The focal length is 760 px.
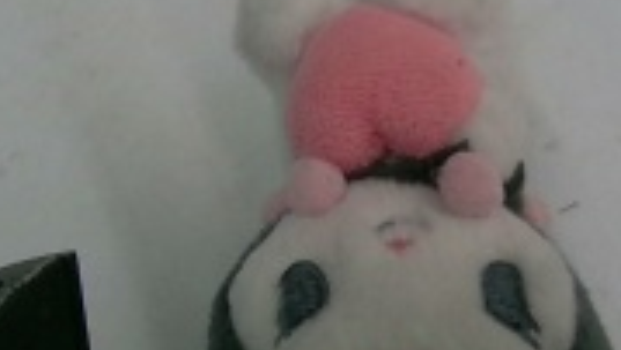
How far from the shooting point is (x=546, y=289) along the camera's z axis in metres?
0.102

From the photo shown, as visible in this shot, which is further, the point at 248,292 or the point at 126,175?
the point at 126,175

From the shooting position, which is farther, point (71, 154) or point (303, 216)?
point (71, 154)

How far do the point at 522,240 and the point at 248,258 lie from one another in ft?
0.133

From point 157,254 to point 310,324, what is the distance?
0.068 metres

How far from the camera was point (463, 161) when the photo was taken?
10.9 cm

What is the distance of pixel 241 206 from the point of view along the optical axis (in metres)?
0.164

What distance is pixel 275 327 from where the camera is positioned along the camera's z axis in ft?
0.340

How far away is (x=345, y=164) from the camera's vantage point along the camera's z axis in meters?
0.115

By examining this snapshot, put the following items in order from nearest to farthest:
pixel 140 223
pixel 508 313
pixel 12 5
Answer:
pixel 508 313, pixel 140 223, pixel 12 5

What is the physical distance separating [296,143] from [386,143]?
0.014m

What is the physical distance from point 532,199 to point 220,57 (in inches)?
3.07

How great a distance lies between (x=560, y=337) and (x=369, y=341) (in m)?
0.026

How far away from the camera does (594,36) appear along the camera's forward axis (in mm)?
175

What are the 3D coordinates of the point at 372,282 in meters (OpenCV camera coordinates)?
(0.009, 0.015, 0.102)

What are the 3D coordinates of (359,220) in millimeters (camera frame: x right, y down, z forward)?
(7, 7, 110)

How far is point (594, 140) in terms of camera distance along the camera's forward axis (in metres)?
0.164

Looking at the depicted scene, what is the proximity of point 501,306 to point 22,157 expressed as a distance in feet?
0.385

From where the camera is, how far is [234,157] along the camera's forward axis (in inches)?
6.65

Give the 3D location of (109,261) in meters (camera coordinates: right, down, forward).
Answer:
(-0.042, 0.019, 0.161)

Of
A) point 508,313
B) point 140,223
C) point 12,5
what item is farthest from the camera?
point 12,5

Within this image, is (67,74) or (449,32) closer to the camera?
(449,32)

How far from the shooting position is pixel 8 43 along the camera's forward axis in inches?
7.30
